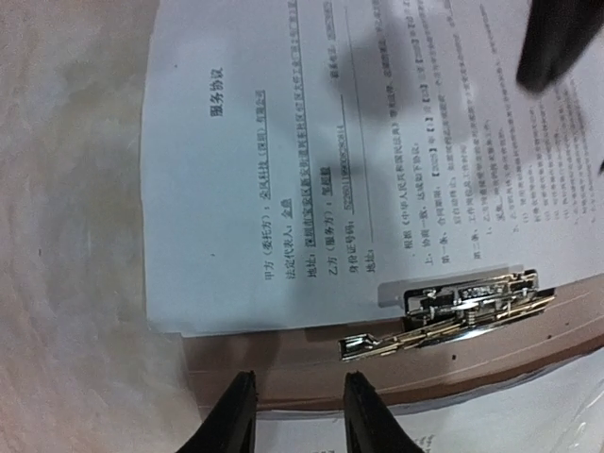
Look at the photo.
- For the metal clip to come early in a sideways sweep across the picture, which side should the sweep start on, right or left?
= right
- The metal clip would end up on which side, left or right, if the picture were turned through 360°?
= right
